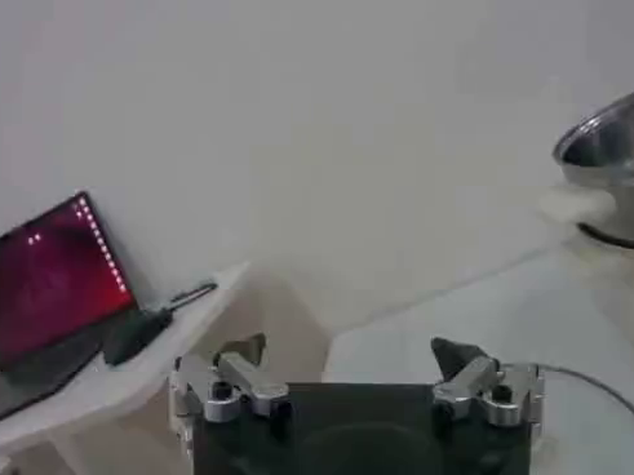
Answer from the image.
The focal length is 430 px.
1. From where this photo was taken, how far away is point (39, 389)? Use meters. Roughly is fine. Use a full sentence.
Seen from the camera, point (39, 389) lies at a depth of 0.63 meters.
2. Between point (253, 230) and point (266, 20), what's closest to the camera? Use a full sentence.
Comparing how far point (253, 230) and point (266, 20) are from the camera, the nearer is point (266, 20).
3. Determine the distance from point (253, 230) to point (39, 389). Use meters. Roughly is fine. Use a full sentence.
The actual distance between point (253, 230) and point (39, 389) is close to 0.40 meters.
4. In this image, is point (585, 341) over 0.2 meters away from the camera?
Yes.
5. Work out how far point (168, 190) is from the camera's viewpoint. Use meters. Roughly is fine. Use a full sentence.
From the look of it, point (168, 190) is 0.79 meters from the camera.
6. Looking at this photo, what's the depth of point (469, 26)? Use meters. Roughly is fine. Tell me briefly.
Looking through the camera, point (469, 26) is about 0.61 meters away.
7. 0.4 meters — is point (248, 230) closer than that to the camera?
No.
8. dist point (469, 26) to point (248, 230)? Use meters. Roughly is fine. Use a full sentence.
In the real scene, point (469, 26) and point (248, 230) are separated by 0.48 meters, point to point.
